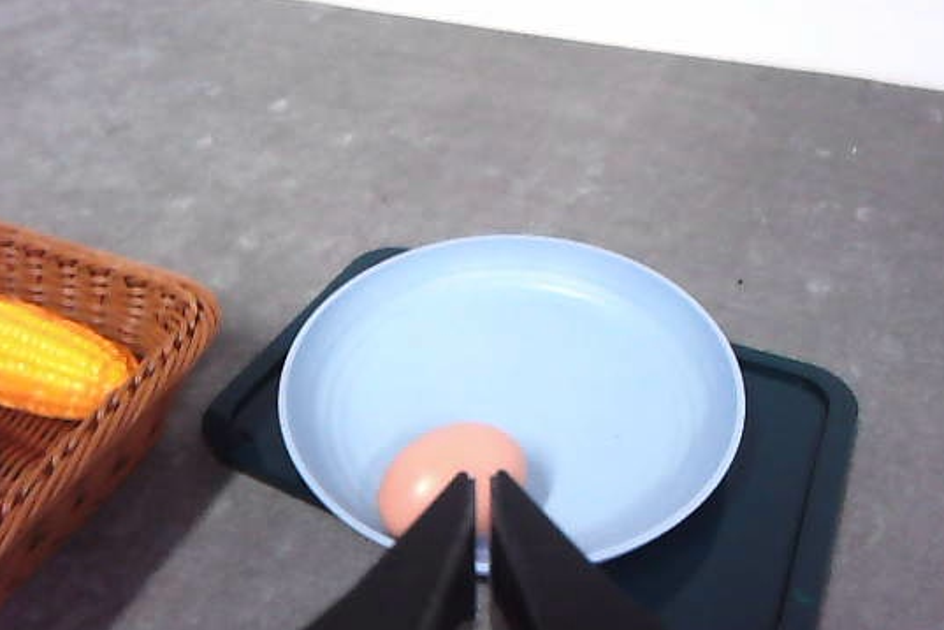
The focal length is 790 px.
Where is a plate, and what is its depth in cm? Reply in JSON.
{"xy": [559, 342], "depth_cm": 39.1}
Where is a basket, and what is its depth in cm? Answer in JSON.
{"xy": [39, 474], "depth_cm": 27.1}
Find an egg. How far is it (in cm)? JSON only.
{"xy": [482, 451], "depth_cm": 29.5}
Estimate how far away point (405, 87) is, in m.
0.638
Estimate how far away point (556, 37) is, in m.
0.705
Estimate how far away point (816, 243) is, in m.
0.464
